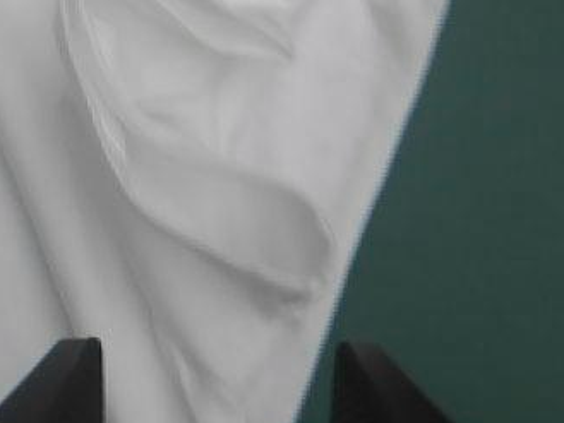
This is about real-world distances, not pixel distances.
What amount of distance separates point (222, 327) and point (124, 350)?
3.2 cm

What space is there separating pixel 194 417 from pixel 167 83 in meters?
0.107

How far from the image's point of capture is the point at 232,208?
0.881ft

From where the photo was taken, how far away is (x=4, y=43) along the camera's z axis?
0.253m

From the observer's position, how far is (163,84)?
26.1 centimetres

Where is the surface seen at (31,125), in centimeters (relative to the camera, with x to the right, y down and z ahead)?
(-7.7, -2.7, 25.6)

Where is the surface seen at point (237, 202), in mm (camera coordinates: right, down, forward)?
(-14, -3, 269)

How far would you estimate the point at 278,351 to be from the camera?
277mm

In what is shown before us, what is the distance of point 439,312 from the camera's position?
0.281 metres

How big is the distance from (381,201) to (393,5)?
0.202 feet

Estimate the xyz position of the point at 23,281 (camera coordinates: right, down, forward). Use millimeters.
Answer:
(-81, 22, 261)

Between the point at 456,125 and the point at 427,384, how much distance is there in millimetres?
84

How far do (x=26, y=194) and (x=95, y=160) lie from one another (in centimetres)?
2.4

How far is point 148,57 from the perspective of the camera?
0.853 ft

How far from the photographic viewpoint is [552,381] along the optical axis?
288mm

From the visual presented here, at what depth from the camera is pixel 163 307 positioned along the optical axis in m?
0.266

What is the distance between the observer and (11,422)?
9.2 centimetres

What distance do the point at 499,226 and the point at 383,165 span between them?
4.3 cm
